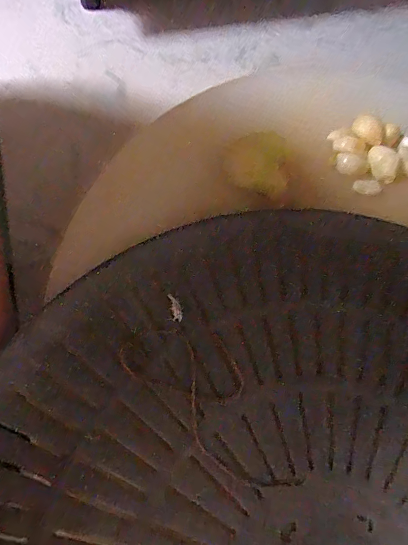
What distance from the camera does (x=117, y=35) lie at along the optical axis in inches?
15.73

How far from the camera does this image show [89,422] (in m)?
0.21

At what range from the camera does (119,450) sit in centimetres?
20.5

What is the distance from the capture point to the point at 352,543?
19.6 centimetres

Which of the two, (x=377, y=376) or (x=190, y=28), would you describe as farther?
(x=190, y=28)

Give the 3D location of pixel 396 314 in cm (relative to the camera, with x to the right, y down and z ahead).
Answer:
(12.8, 2.8, 24.0)

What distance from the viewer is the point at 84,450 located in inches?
8.03

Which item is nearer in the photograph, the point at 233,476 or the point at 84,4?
the point at 233,476

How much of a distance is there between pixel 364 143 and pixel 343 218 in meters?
0.07

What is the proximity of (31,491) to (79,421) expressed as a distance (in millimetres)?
41

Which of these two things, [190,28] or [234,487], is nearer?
[234,487]

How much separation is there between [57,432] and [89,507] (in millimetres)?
43

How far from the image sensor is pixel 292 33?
1.269 feet

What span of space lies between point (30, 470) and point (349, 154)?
0.30 meters

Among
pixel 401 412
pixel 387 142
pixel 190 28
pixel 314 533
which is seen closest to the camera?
pixel 314 533

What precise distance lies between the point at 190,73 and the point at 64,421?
1.171 ft

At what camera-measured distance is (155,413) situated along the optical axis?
210 millimetres

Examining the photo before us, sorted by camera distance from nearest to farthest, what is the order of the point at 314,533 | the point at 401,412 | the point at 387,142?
the point at 314,533
the point at 401,412
the point at 387,142

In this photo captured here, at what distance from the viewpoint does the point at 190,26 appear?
1.335ft

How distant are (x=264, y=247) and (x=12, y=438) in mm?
188

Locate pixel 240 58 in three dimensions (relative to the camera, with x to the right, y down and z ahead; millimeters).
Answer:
(39, -232, 389)

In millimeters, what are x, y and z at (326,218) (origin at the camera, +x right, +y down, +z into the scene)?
(84, -37, 247)

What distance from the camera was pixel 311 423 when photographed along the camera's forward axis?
8.46 inches
